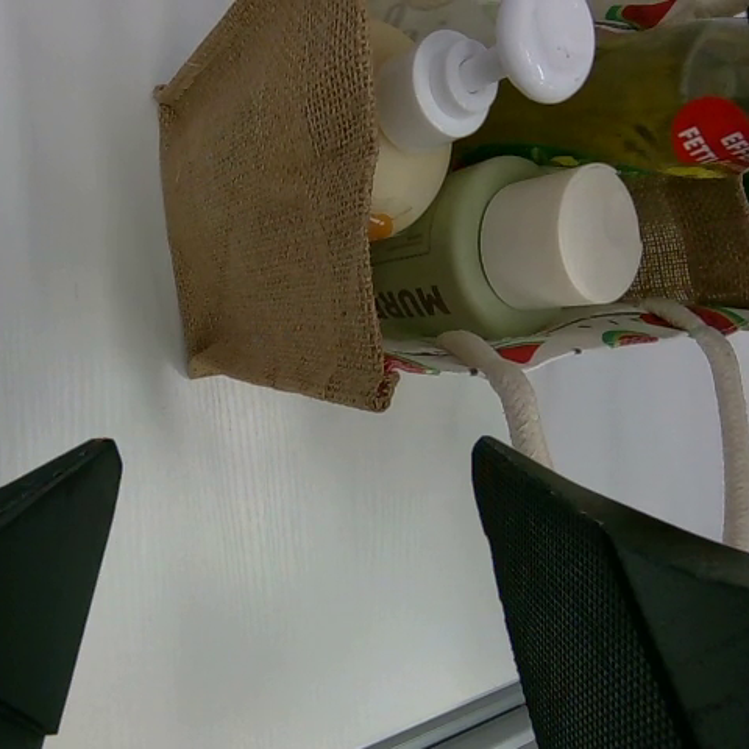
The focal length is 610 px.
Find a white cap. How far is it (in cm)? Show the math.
Location: (560, 241)
Opposite edges: (483, 259), (637, 225)
Span in pixels = √((637 − 483)² + (259 − 225)²) = 158 px
Real span ≈ 5.4 cm
Depth = focal length × real span ÷ span in pixels = 610 × 5.4 ÷ 158 = 20.8 cm
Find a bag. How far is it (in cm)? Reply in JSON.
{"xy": [269, 152], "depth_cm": 20.3}
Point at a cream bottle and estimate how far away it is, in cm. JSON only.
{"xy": [518, 242], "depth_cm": 20.6}
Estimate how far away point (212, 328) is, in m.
0.284
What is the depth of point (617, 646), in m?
0.078
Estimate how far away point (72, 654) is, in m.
0.124
